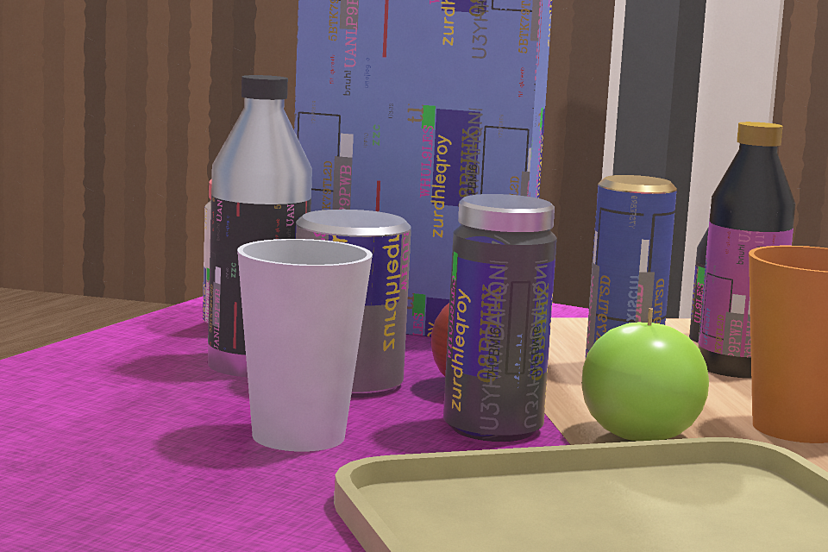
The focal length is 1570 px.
what is the distance from camera to the surface at (279,206) minus the distance to the cup at pixel (302,337)
Answer in m. Approximately 0.143 m.
Depth reading at the can at pixel (630,253) (m)? That's 1.054 m.
Along the viewing direction, how far away is the bottle at pixel (251,206) (m)? The bottle at pixel (251,206) sits about 1.012 m away.
Is the jar at pixel (499,316) at less than 0.64 m from the camera? Answer yes or no. No
The surface at (188,257) is how far from the camera (m)? Maybe 4.550 m.
